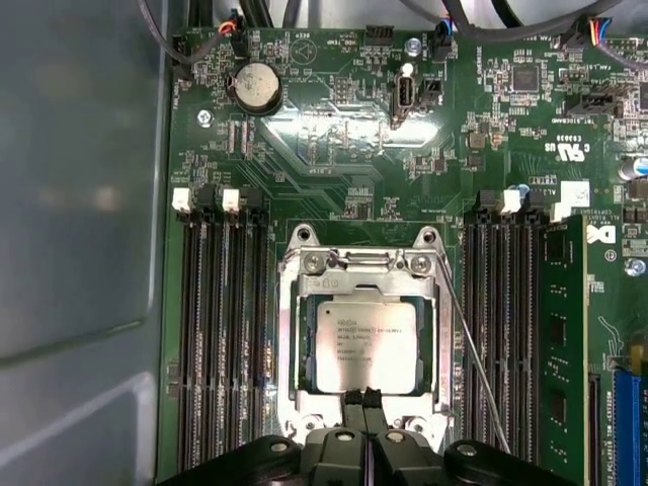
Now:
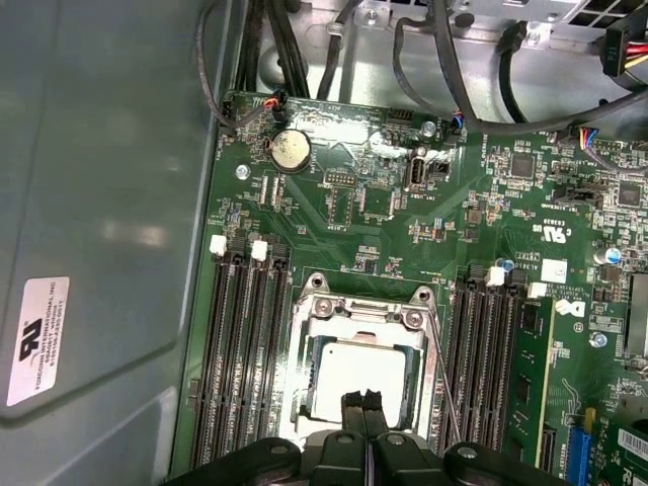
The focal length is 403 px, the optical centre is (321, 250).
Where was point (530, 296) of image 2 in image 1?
[552, 220]
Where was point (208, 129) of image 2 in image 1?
[158, 71]
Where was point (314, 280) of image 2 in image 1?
[300, 233]
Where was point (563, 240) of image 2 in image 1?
[581, 158]
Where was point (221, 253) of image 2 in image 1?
[187, 210]
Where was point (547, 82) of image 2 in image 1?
out of view
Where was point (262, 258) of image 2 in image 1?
[236, 210]
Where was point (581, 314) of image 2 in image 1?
[612, 240]
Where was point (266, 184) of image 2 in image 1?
[234, 130]
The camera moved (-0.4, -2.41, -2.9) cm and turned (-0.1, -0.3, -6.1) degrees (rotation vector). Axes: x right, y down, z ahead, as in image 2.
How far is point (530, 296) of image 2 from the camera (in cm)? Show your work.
Match in image 1: (552, 220)
Lens distortion: small
With the camera's turn undone = (552, 220) rotated by (0.1, 0.3, 6.1) degrees = (557, 244)
Shift in y = 244 - 296 = -52 px
Pixels from centre = 244 - 250 = -6 px
Depth = (focal length * move down - pixels from centre * move ahead) / shift = (403 * (-2.41) - (-6) * (-2.9)) / (-52) = (-971.23 - 17.4) / (-52) = -988.63 / (-52) = 19.0 cm
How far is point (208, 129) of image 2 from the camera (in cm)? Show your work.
Match in image 1: (158, 71)
Lens distortion: small
With the camera's turn undone = (158, 71) rotated by (0.1, 0.3, 6.1) degrees = (180, 54)
Shift in y = 54 - 129 = -75 px
Pixels from centre = 54 - 250 = -196 px
Depth = (focal length * move down - pixels from centre * move ahead) / shift = (403 * (-2.41) - (-196) * (-2.9)) / (-75) = (-971.23 - 568.4) / (-75) = -1539.63 / (-75) = 20.5 cm
